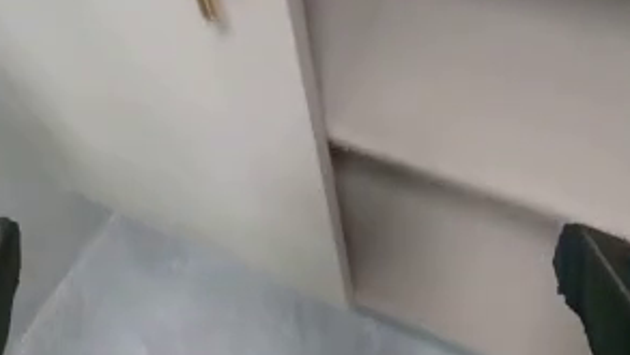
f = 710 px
Question: distance from camera to pixel (78, 291)? Roughly is fine.
Answer: Pixel (78, 291) sits about 1.00 metres away.

Question: Tell me the distance from the viewpoint to pixel (48, 285). Roughly is fine.
Answer: Its depth is about 1.00 metres.

Question: Please tell me the depth of pixel (63, 183) as seen from the camera. Roughly is fine.
Answer: Roughly 0.96 metres.

Question: Depth-wise, which is further back, pixel (31, 153) or pixel (61, 11)?
Answer: Pixel (31, 153) is further away.

